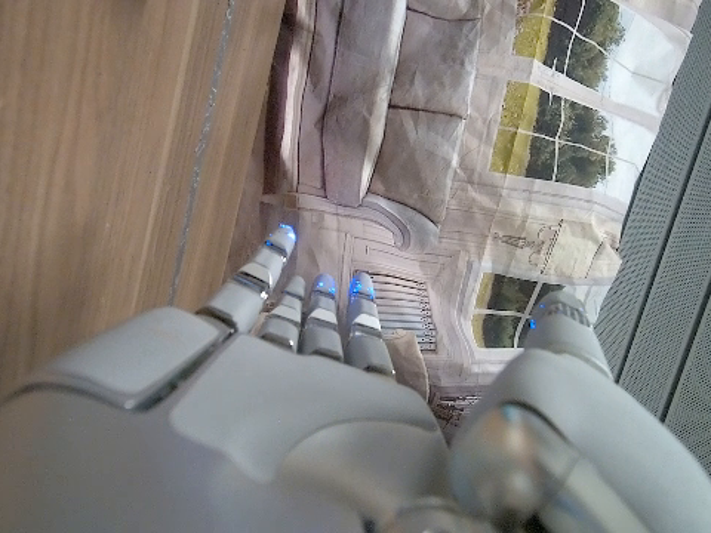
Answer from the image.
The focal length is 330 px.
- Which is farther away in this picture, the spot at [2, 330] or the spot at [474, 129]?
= spot at [474, 129]
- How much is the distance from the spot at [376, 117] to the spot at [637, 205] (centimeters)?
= 137.1
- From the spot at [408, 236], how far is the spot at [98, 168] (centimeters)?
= 54.9
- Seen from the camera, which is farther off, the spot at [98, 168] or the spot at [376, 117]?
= spot at [376, 117]
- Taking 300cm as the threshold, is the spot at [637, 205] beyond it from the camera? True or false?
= False
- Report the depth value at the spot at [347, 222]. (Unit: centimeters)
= 61.0
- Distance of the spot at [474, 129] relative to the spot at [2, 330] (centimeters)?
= 66.2
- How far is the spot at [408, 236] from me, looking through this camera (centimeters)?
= 68.1
